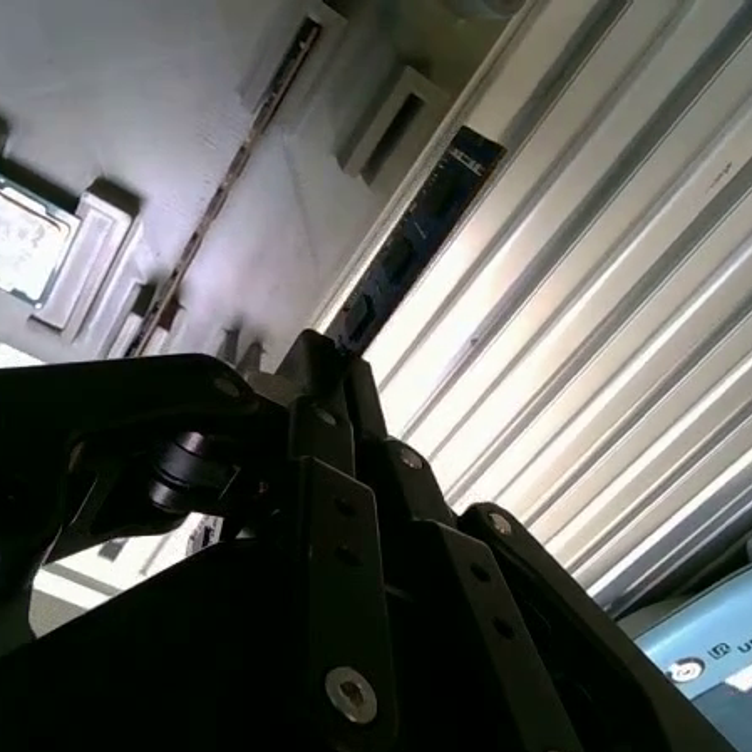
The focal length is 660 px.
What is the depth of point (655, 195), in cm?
23.4
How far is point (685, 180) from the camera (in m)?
0.231
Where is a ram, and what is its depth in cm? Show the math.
Position in the image: (422, 226)
Edge pixels: (345, 345), (484, 137)
Size in pixels = sqrt((484 - 345)^2 + (345 - 137)^2) = 250 px
True size ≈ 5.2 cm
Distance from the camera = focal length * true size / size in pixels = 660 * 5.2 / 250 = 13.7 cm
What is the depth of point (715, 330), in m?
0.260
